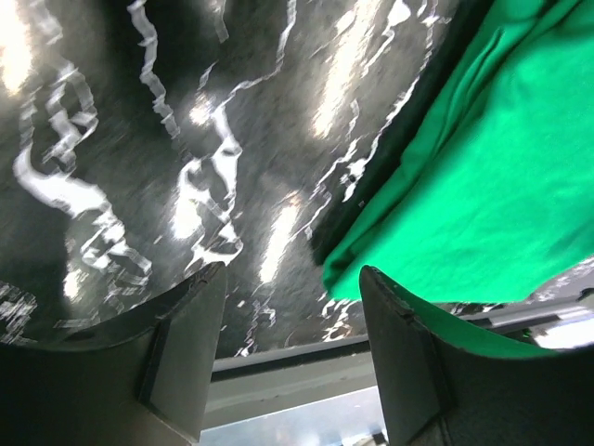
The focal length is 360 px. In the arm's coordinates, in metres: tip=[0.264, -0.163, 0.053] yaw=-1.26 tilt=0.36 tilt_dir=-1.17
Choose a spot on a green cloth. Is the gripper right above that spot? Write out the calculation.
Green cloth: pixel (484, 214)
Going straight down, the gripper lands at: (262, 200)
Offset right in the picture ≈ 0.118 m
Offset up in the picture ≈ -0.019 m
Picture right, in the arm's axes = (cos(yaw), sin(yaw)) = (cos(-1.26), sin(-1.26)) = (0.306, -0.952)
Picture up, in the arm's axes = (-sin(yaw), cos(yaw)) = (0.952, 0.306)
Move = offset right × picture right + offset up × picture up = 0.118 × (0.306, -0.952) + (-0.019) × (0.952, 0.306) = (0.018, -0.118) m
New position = tip + move = (0.264, -0.163) + (0.018, -0.118) = (0.282, -0.281) m
Distance to move = √(0.018² + (-0.118)²) = 0.119 m
Lined up (within 0.02 m)? 0.119 ≥ 0.02, so no
